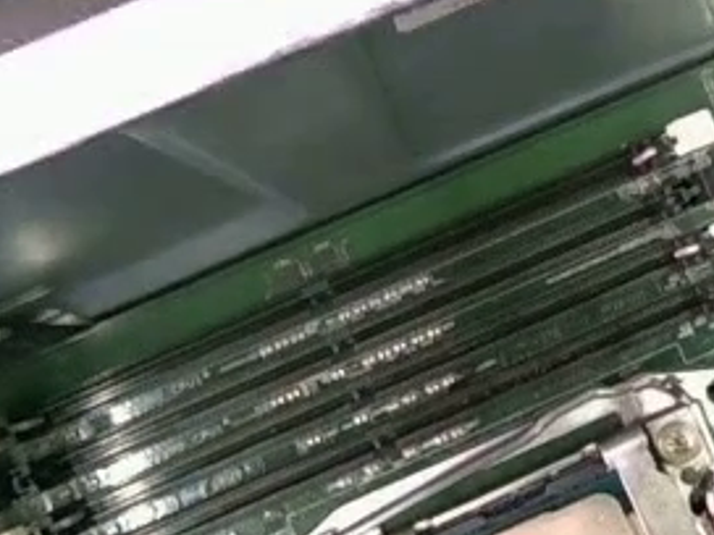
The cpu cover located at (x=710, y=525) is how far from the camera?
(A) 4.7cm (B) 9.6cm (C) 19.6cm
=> C
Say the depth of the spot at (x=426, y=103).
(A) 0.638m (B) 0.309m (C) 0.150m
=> C
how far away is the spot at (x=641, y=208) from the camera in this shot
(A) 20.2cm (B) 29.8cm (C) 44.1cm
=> A
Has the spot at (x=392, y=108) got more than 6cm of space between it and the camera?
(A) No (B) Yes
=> B
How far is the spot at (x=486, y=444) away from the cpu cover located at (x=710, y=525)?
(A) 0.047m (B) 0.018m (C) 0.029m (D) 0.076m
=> A
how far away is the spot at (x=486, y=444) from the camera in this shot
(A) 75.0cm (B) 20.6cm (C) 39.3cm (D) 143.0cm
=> B
